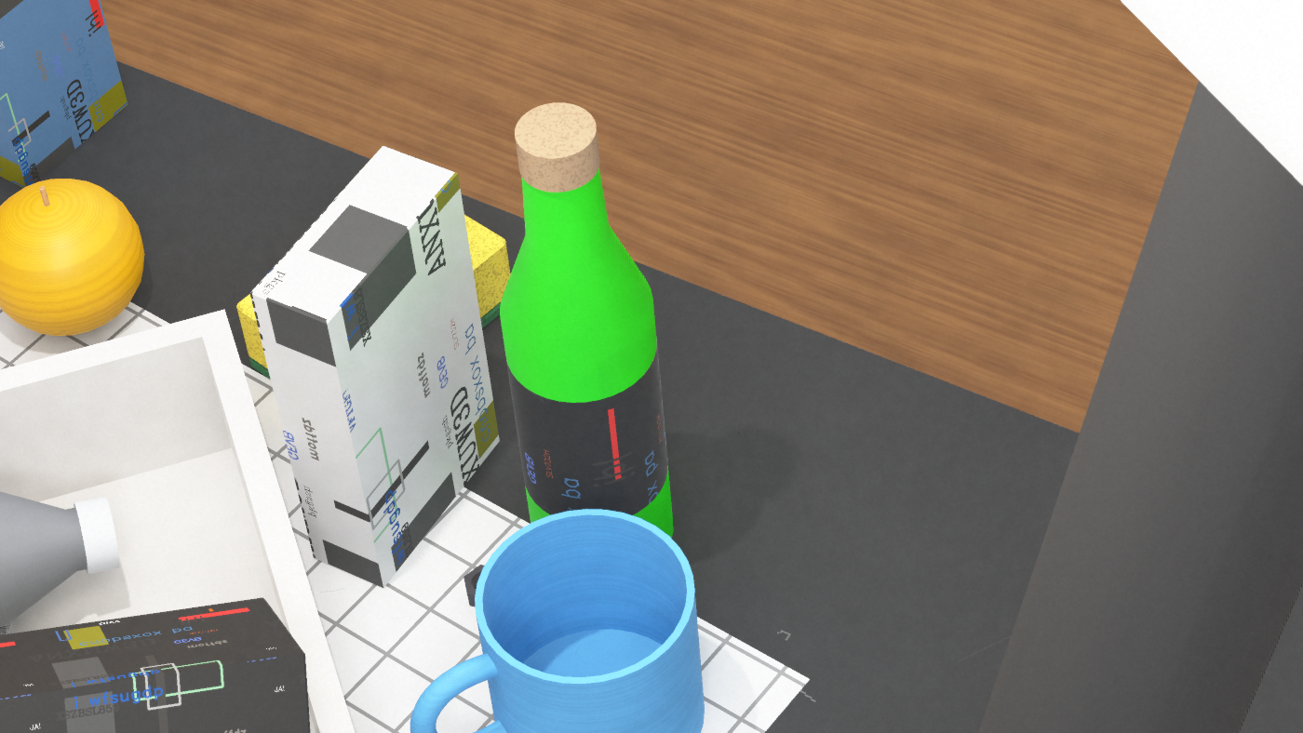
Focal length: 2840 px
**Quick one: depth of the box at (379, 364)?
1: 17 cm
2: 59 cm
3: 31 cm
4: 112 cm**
4

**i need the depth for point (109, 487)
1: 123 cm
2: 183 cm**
1

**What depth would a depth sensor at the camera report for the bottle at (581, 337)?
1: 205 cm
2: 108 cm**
2

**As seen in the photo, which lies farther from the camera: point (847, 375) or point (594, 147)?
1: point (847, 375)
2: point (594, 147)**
1

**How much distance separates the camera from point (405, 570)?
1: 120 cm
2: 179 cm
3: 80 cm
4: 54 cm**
1

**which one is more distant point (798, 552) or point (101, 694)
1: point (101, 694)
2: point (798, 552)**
2

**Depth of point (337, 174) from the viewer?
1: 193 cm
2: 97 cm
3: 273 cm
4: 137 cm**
4

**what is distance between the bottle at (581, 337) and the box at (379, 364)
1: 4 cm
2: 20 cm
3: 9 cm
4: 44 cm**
3

